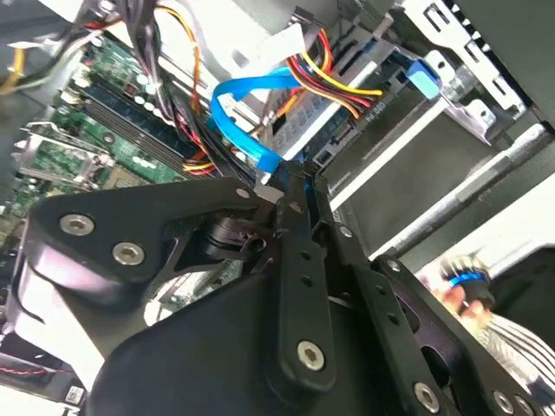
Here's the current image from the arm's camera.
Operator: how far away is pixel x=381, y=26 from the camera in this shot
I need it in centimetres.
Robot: 18.8
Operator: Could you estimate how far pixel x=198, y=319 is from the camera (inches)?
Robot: 2.7
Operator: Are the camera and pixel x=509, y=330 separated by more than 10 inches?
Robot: yes
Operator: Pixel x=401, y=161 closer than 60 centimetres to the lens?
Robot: yes
